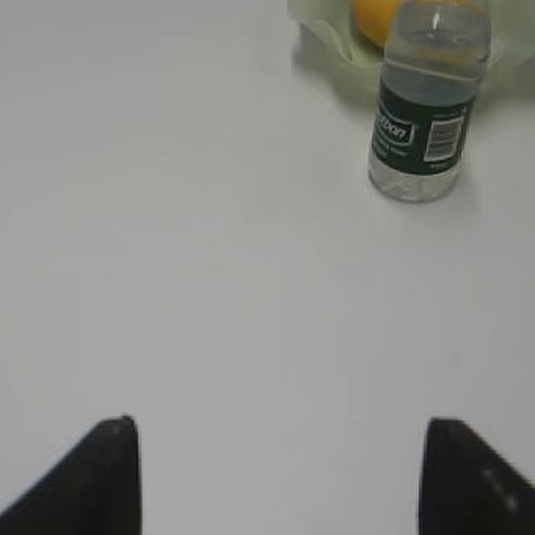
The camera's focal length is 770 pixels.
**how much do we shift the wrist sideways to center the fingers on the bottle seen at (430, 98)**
90 millimeters to the right

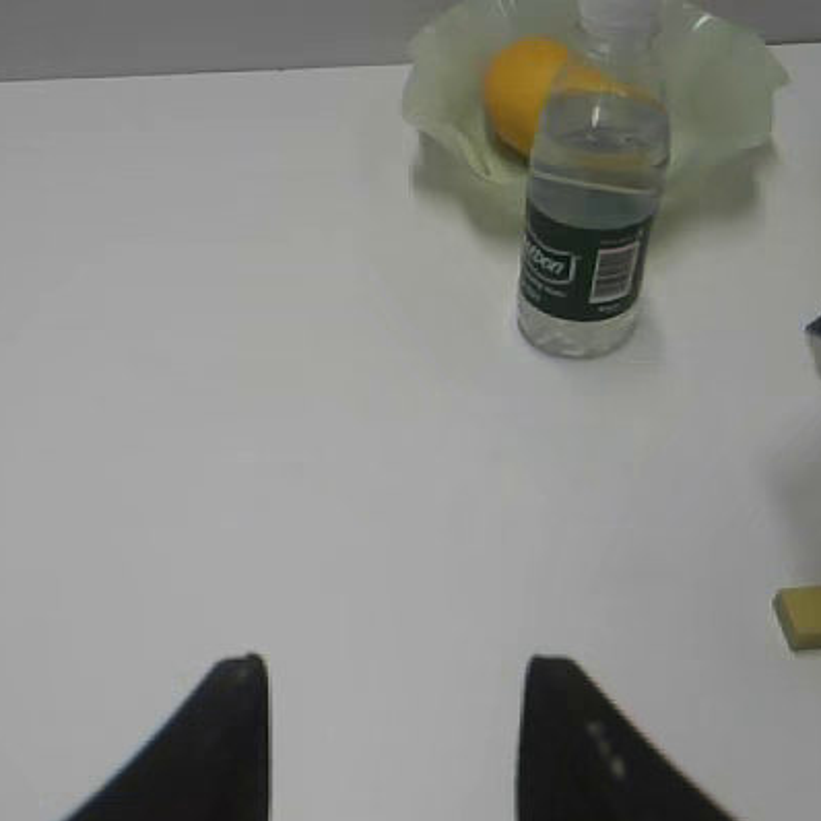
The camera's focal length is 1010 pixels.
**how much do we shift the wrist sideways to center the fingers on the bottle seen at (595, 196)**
90 millimeters to the right

